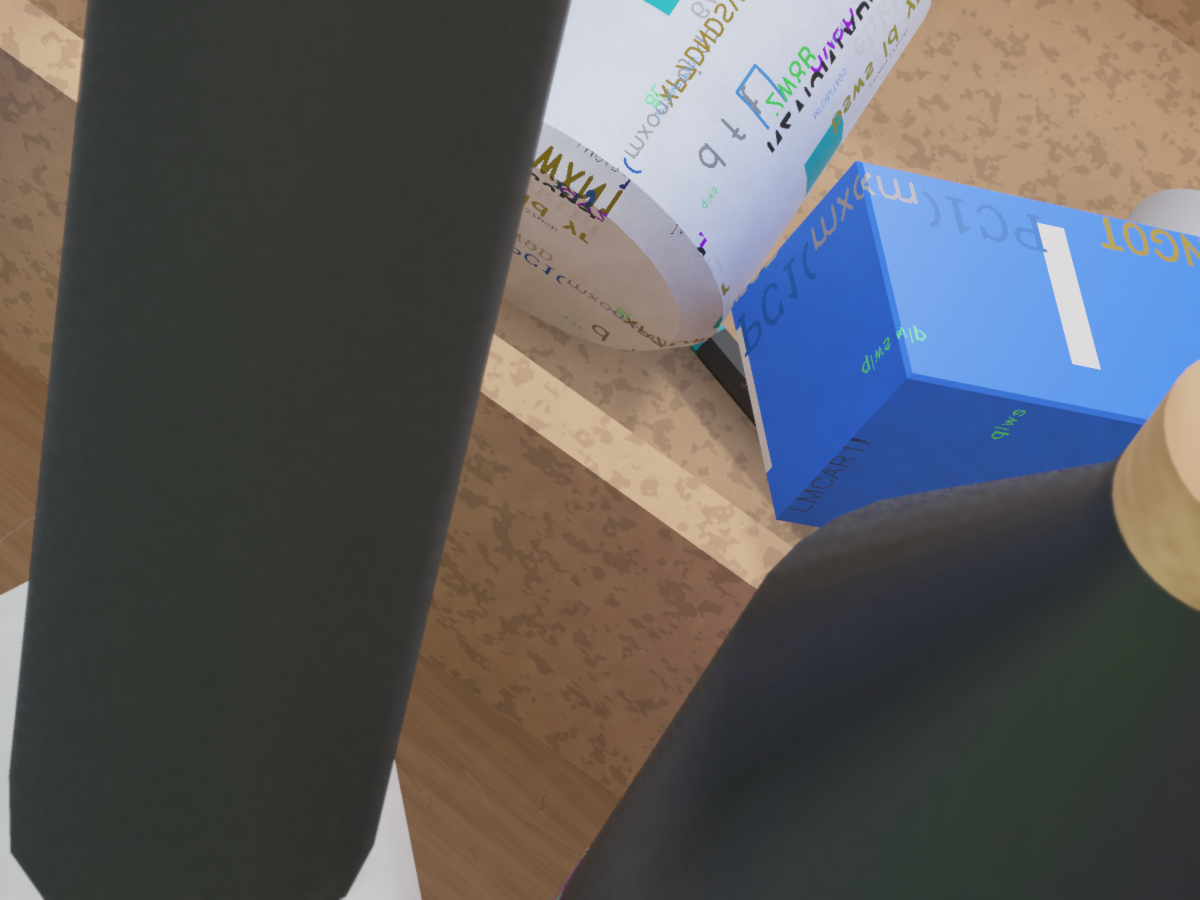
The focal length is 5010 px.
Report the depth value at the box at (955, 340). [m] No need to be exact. Approx. 0.89 m
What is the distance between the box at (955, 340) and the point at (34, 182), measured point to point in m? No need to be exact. Approx. 0.17 m
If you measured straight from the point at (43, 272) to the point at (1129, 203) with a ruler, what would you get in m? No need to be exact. Approx. 0.25 m
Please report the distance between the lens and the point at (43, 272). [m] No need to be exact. Approx. 0.92 m
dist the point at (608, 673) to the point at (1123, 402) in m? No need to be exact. Approx. 0.11 m
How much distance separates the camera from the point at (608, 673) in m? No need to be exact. Approx. 0.91 m
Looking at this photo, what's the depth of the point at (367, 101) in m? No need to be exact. Approx. 0.52 m
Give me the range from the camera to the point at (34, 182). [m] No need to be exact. Approx. 0.91 m
